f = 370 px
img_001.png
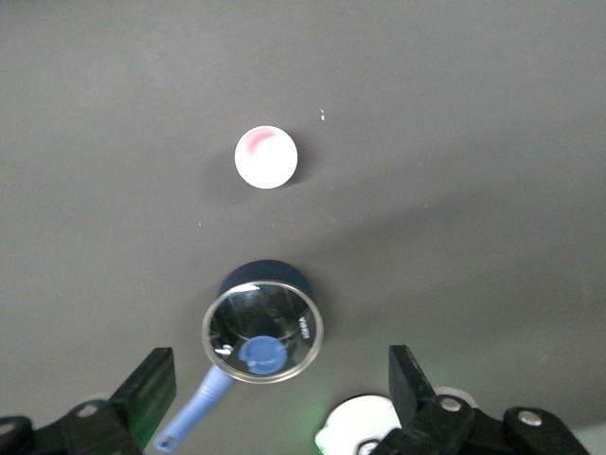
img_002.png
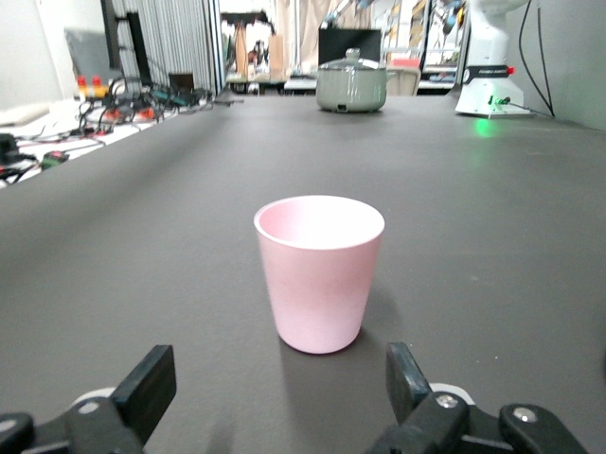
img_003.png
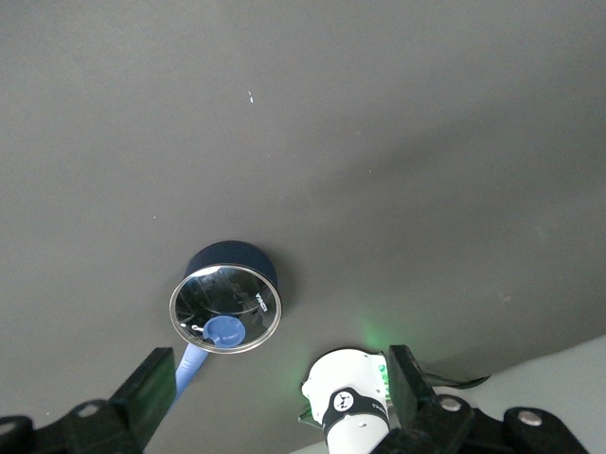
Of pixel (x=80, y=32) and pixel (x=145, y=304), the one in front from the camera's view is pixel (x=80, y=32).
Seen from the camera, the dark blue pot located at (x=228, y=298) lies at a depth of 0.559 m.
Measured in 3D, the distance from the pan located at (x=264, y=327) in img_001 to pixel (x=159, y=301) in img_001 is 0.190 m.
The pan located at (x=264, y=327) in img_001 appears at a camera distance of 0.515 m.
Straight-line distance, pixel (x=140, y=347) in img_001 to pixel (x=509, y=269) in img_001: 0.637 m.
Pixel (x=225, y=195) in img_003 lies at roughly 0.575 m from the camera.
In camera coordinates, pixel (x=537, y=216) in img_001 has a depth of 0.595 m.
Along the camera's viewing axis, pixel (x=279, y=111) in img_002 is 1.264 m out.
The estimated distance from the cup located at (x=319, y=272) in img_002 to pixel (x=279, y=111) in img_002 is 1.160 m.
